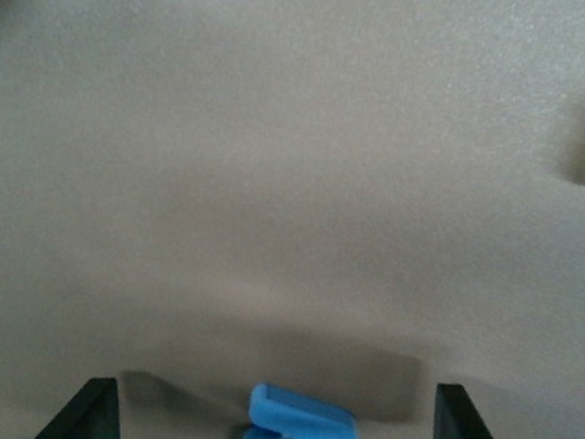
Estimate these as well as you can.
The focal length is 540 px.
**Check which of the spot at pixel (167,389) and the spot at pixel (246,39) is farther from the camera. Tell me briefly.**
The farther one is the spot at pixel (167,389).

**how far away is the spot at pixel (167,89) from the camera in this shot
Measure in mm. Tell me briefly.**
Estimated at 132 millimeters.

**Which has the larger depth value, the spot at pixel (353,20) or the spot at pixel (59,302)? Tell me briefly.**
The farther one is the spot at pixel (59,302).

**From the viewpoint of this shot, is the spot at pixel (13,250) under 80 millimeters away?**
no

